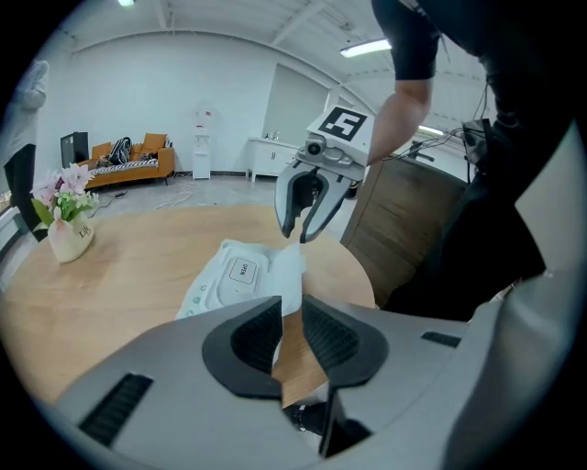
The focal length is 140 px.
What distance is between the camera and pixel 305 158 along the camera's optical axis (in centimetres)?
19.2

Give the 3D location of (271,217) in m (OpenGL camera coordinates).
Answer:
(-0.063, 0.042, -0.437)

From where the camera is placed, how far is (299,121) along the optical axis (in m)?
2.693

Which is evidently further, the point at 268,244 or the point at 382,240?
the point at 382,240

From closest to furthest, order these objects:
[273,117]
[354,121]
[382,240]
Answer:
[354,121] < [382,240] < [273,117]

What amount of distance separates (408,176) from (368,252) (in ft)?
1.113

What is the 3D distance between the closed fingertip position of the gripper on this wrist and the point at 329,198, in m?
0.120

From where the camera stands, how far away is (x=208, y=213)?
0.381 meters

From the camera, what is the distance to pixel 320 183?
192 millimetres

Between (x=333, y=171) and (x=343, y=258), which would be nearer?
(x=333, y=171)

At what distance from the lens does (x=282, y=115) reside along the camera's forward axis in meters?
2.436

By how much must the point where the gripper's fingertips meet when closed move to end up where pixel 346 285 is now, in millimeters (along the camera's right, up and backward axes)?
(104, -59, -146)

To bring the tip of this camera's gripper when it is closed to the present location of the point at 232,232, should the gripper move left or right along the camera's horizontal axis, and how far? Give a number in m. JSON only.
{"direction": "left", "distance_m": 0.154}

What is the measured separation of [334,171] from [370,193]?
420 millimetres

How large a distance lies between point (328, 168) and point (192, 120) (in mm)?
2903

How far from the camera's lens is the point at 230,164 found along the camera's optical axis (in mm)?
2476

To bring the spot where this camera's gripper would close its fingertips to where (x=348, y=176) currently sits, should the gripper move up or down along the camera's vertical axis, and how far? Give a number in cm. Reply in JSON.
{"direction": "up", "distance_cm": 12.7}

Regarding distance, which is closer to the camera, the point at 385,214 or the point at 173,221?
the point at 173,221

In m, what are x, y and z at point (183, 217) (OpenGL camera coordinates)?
(-0.305, 0.037, -0.336)

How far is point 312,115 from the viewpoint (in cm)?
273.8

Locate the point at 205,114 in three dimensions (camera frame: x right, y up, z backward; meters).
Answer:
(-1.336, 1.828, -1.582)

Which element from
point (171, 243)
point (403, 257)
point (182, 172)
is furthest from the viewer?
point (182, 172)

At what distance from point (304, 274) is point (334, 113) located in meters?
0.281

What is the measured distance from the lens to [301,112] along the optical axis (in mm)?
2574

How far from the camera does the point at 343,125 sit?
0.513 ft

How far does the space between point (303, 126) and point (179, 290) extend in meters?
3.692

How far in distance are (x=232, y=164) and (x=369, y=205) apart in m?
2.752
